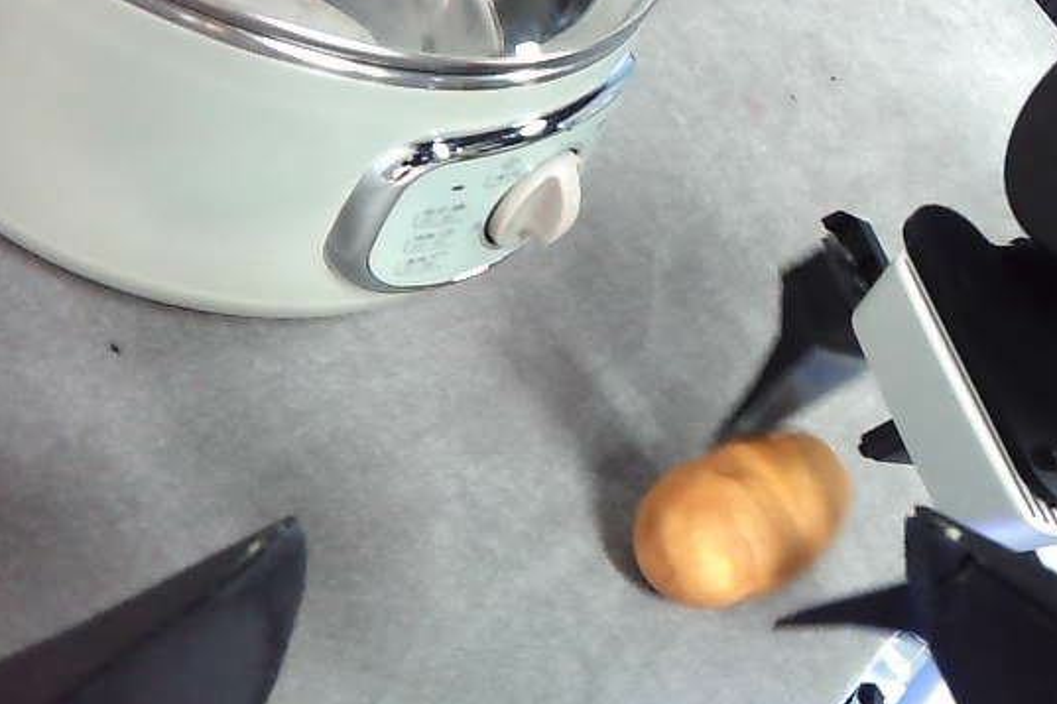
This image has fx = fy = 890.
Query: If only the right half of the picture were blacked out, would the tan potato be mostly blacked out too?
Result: Yes
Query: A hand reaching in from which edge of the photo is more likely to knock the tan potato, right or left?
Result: Right
